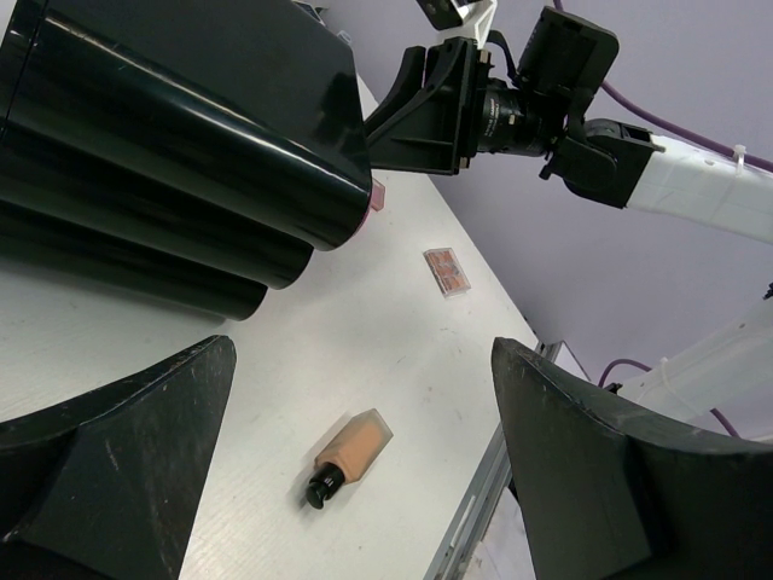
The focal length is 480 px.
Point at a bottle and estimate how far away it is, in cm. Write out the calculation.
Location: (350, 453)
Edge pixels: (327, 443), (363, 476)
Span in pixels = √((363 − 327)² + (476 − 443)²) = 49 px
Real span ≈ 4.0 cm
Distance = focal length × real span / span in pixels = 480 × 4.0 / 49 = 39.2 cm
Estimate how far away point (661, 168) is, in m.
0.389
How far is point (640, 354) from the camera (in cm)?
82.7
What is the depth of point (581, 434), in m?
0.085
